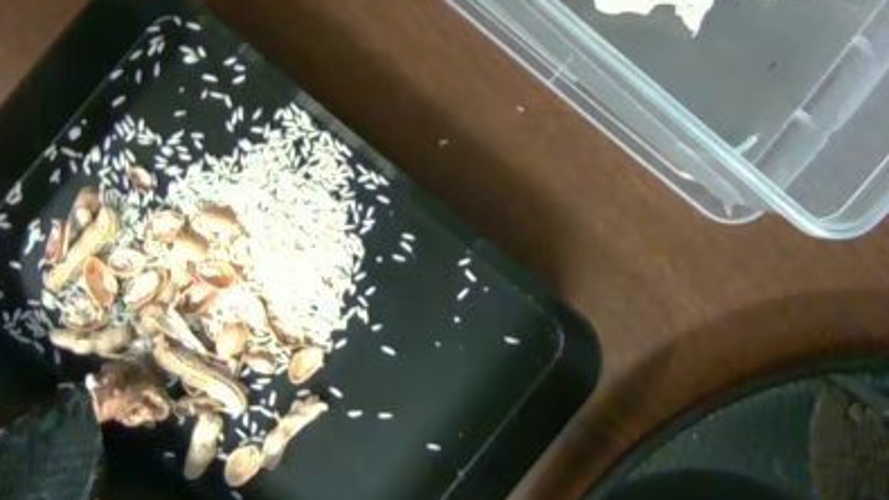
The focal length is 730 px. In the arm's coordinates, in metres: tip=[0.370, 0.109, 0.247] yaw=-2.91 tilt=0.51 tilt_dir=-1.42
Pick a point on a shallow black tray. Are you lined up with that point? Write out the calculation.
Shallow black tray: pixel (372, 498)
Spot straight below the gripper: (434, 264)
Gap right in the image ≈ -0.028 m
Gap up in the image ≈ -0.110 m
Image right, in the arm's axes = (cos(yaw), sin(yaw)) = (cos(-2.91), sin(-2.91)) = (-0.973, -0.230)
Image up, in the arm's axes = (-sin(yaw), cos(yaw)) = (0.230, -0.973)
Move = gap right · image right + gap up · image up = -0.028 · (-0.973, -0.230) + (-0.110) · (0.230, -0.973) = (0.002, 0.113) m
New position = tip + move = (0.370, 0.109) + (0.002, 0.113) = (0.372, 0.222) m
Length of the move = √(0.002² + 0.113²) = 0.113 m
Lined up (within 0.02 m)? 0.113 ≥ 0.02, so no
